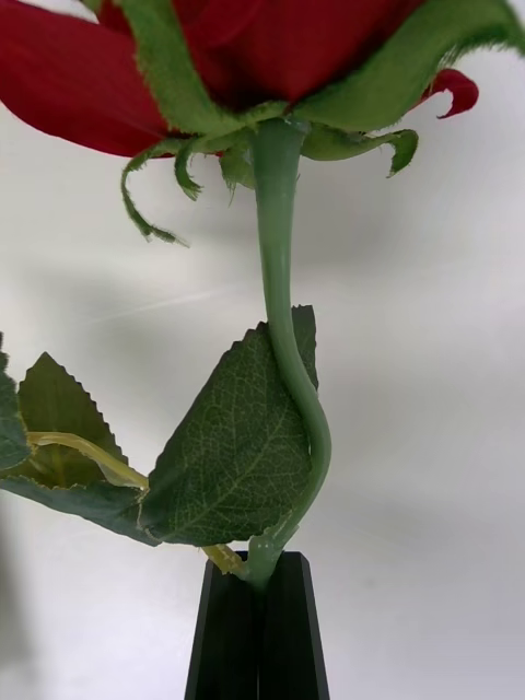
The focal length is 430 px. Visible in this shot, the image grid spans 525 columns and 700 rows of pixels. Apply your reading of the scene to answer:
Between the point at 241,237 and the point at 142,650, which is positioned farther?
the point at 142,650

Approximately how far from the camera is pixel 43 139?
0.141m

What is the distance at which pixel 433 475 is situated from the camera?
0.176m

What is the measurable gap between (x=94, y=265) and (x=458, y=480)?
166 mm

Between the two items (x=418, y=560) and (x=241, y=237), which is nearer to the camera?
(x=241, y=237)

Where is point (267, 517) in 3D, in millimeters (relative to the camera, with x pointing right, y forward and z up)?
(1, 80, -31)

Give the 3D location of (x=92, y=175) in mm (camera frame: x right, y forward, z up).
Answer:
(-57, 144, 59)

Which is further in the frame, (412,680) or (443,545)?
(412,680)

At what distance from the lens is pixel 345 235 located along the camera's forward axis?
0.147m

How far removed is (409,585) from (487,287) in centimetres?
13.8

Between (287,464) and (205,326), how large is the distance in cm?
8.8

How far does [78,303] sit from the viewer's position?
15.8 cm

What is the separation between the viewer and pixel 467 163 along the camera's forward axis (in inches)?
5.45

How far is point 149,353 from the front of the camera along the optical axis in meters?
0.163

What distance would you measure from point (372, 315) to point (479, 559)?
0.124 meters

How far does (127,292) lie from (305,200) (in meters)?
0.071

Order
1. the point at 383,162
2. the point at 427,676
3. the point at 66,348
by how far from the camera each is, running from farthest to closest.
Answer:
the point at 427,676
the point at 66,348
the point at 383,162

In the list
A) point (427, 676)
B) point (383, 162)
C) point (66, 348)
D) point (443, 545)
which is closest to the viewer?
point (383, 162)

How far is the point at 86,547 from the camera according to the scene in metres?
0.194

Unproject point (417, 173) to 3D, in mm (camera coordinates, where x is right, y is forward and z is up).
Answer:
(52, 140, 58)

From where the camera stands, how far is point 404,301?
0.154 metres

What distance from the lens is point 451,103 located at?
0.133 meters

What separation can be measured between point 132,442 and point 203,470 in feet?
0.348
